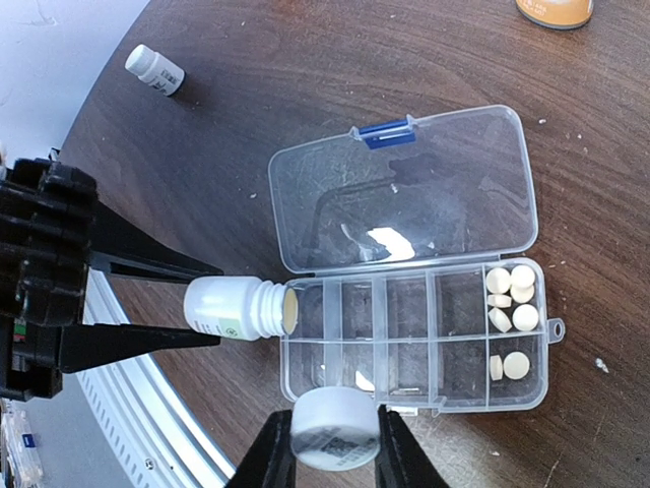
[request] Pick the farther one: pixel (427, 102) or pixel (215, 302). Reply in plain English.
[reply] Of pixel (427, 102) and pixel (215, 302), the one with the larger depth is pixel (427, 102).
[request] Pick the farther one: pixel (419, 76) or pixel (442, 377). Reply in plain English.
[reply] Of pixel (419, 76) and pixel (442, 377), the one with the larger depth is pixel (419, 76).
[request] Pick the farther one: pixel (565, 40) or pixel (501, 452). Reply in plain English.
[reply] Of pixel (565, 40) and pixel (501, 452), the one with the larger depth is pixel (565, 40).
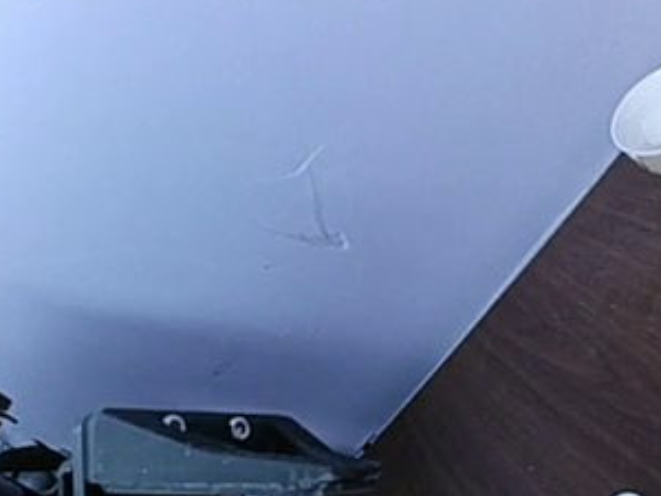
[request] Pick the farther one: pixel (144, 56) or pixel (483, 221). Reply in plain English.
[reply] Of pixel (144, 56) and pixel (483, 221), the one with the larger depth is pixel (483, 221).
